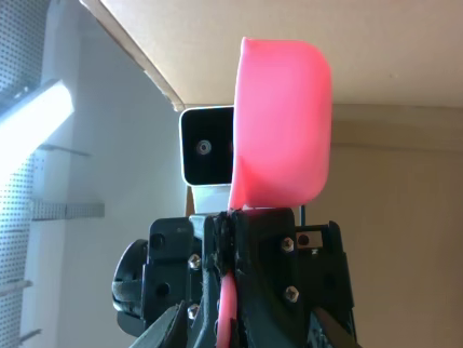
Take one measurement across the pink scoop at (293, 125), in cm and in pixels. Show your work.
Actual size ~ 3.3 cm
Endpoints: (234, 122), (329, 128)
Size in the image = sqrt((329 - 234)**2 + (128 - 122)**2) = 95 px
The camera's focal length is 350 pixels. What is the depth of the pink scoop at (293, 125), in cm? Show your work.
Depth = focal length * actual size / size in the image = 350 * 3.3 / 95 = 12.2 cm
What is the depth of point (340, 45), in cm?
62.3
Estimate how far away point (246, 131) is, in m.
0.119
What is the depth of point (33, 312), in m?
2.068
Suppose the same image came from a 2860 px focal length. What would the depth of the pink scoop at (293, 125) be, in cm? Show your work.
Depth = focal length * actual size / size in the image = 2860 * 3.3 / 95 = 99.3 cm
